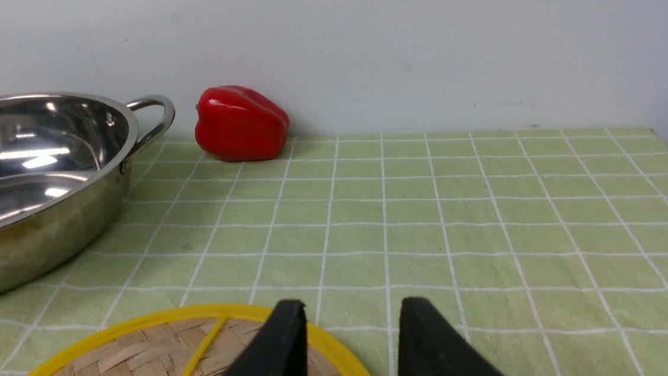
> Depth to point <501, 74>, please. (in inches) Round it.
22 in or so.
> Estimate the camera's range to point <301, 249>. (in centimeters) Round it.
43 cm, roughly.
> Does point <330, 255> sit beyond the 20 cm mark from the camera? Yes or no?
yes
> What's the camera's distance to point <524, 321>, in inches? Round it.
Close to 14 in.
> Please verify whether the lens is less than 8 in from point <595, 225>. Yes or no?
no
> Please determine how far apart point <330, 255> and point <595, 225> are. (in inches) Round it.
~8 in
